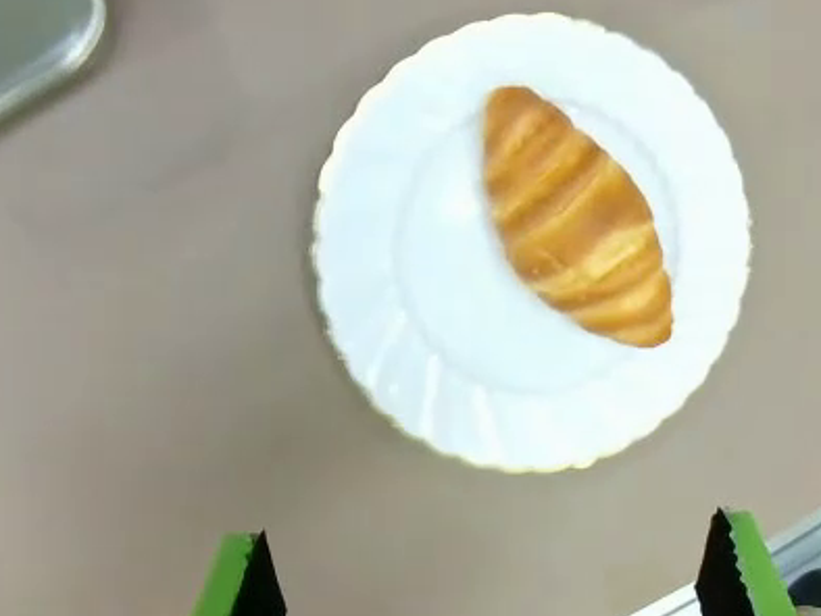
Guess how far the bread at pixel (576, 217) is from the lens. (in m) Somewhere near 0.327 m.
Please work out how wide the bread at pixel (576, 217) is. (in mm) I'd put it at 71 mm.
